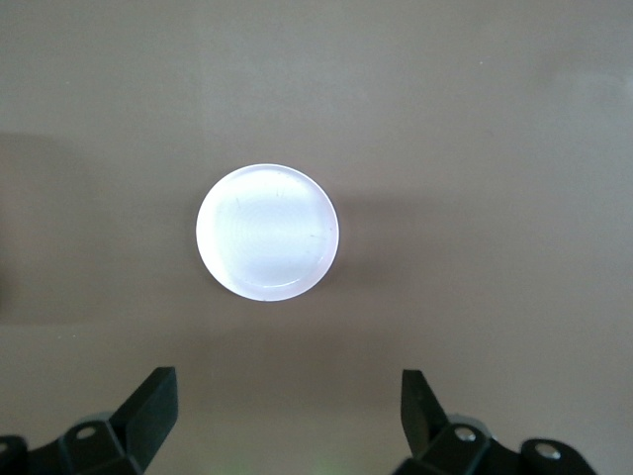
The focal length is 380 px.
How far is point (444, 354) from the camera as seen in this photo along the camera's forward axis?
0.582 meters

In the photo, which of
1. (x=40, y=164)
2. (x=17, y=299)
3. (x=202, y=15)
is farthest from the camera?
(x=17, y=299)

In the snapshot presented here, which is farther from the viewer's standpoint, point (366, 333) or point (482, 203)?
point (366, 333)

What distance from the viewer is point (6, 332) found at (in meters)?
0.539

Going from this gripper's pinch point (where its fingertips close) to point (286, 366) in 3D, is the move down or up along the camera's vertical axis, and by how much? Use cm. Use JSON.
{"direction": "down", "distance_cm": 13.1}

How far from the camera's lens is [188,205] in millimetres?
506

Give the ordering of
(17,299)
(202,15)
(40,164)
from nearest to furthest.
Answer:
(202,15)
(40,164)
(17,299)

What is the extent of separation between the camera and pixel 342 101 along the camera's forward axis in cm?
48.2

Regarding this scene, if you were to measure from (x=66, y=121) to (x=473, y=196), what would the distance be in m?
0.534

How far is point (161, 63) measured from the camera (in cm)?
46.0

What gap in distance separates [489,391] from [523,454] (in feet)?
1.902

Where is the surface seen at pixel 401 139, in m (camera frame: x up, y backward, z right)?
(0.131, -0.497, 0.107)

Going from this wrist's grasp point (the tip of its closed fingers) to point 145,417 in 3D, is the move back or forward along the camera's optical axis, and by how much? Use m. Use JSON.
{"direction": "back", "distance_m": 0.042}

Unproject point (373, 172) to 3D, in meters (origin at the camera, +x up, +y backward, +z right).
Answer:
(0.088, -0.506, 0.072)

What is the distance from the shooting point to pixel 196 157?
0.491m

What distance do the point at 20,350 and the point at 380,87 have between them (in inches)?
24.48

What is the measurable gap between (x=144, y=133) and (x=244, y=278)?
22.7cm

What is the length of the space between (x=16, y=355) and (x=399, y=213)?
58.5cm

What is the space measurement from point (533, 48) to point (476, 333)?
396mm

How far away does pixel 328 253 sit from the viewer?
51.9 centimetres

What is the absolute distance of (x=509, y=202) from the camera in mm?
526

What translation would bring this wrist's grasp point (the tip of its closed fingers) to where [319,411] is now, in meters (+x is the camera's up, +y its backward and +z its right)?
(-0.209, -0.433, 0.012)

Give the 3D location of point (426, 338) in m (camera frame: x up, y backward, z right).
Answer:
(-0.149, -0.573, 0.162)

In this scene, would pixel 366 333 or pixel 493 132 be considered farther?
pixel 366 333

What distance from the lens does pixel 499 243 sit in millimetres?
541

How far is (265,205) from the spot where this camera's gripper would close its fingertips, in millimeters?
363

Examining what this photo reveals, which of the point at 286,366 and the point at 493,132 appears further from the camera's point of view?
the point at 286,366
